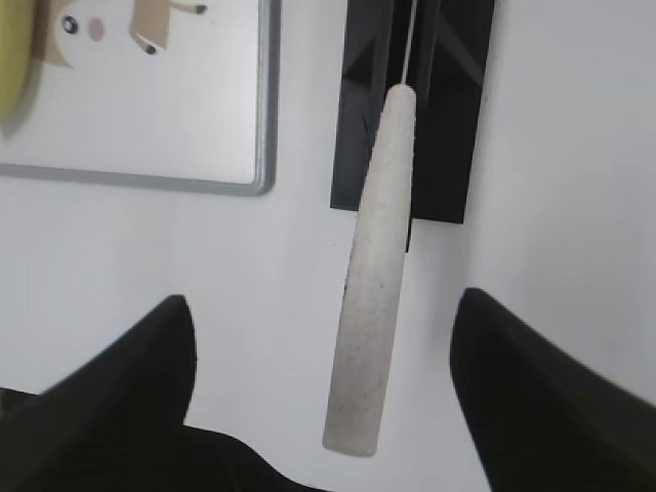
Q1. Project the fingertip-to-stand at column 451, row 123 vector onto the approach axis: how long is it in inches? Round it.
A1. 7

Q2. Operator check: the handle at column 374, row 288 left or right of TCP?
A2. right

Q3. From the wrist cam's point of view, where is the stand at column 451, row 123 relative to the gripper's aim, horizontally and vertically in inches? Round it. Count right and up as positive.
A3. 3, 0

